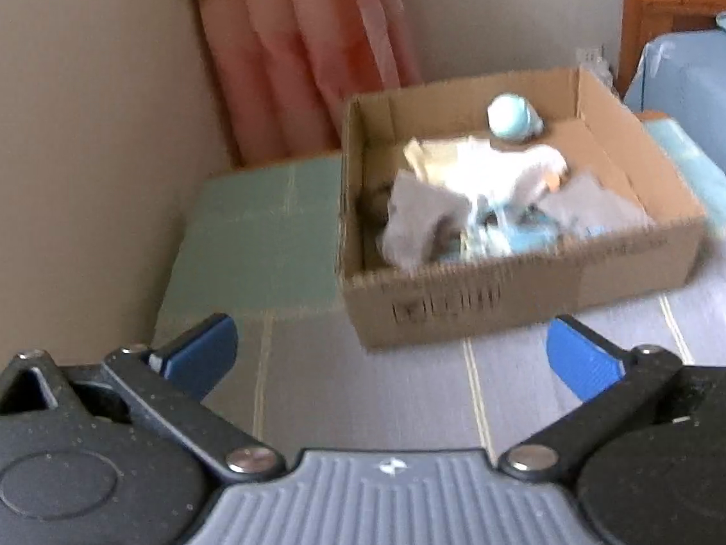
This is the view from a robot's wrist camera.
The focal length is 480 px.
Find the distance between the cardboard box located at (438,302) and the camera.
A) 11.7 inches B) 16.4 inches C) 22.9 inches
A) 11.7 inches
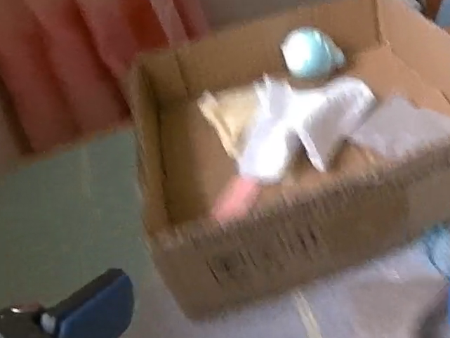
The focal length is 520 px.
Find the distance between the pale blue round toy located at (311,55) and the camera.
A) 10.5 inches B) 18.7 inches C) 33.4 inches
B) 18.7 inches
